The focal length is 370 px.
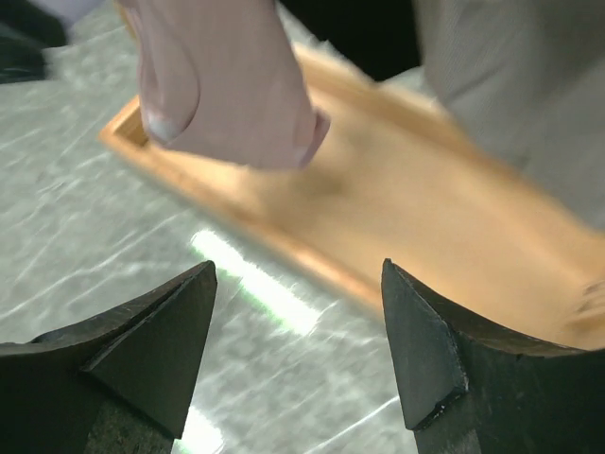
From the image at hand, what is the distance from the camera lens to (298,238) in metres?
0.418

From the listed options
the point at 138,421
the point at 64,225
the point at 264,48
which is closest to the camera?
the point at 138,421

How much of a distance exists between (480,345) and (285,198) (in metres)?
0.380

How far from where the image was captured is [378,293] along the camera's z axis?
342 millimetres

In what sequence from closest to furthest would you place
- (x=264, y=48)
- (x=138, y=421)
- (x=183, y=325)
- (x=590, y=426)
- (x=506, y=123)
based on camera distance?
(x=590, y=426) < (x=138, y=421) < (x=183, y=325) < (x=506, y=123) < (x=264, y=48)

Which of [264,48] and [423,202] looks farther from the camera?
[423,202]

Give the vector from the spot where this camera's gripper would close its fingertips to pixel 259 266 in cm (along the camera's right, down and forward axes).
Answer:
(-5.1, 2.7, 26.4)

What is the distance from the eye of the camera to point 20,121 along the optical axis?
51.7cm

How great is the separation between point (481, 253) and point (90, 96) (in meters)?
0.558

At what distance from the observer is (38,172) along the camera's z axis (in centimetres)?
48.1

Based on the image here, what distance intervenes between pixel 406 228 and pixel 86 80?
0.501 meters

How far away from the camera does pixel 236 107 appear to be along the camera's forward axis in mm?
273

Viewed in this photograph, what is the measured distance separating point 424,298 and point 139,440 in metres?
0.079

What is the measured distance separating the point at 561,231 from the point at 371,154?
8.87 inches

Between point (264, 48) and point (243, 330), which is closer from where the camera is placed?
point (264, 48)

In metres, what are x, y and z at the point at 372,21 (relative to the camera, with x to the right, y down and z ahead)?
(0.045, -0.147, 0.265)

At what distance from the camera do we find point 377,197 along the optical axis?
432 millimetres

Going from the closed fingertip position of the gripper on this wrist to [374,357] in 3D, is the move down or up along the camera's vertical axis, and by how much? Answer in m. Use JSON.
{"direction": "down", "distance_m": 0.114}

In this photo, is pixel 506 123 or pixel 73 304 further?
pixel 73 304

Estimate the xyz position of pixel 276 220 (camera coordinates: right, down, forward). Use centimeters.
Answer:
(-3.9, -0.5, 42.8)

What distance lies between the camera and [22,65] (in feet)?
0.523

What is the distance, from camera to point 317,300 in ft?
1.293

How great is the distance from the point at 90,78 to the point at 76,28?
0.383 ft

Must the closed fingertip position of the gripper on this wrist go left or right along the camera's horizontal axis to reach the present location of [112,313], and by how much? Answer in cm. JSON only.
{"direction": "left", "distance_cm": 4.4}

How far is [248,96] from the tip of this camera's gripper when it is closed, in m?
0.171

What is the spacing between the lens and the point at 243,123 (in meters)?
0.286

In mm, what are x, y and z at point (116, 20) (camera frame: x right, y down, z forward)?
(-308, -326, 585)
